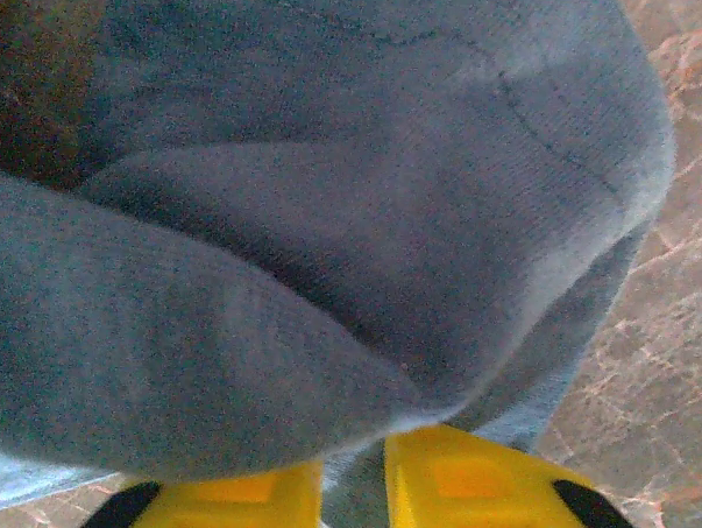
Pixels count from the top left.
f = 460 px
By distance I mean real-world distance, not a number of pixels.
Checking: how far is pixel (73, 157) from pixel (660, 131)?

95 millimeters

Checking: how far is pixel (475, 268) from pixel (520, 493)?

31 millimeters

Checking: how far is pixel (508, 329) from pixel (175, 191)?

54 millimeters

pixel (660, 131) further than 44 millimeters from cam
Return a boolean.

true

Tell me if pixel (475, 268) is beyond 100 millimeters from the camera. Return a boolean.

false

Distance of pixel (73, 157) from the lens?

81 millimeters

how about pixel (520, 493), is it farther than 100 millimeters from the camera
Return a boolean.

false

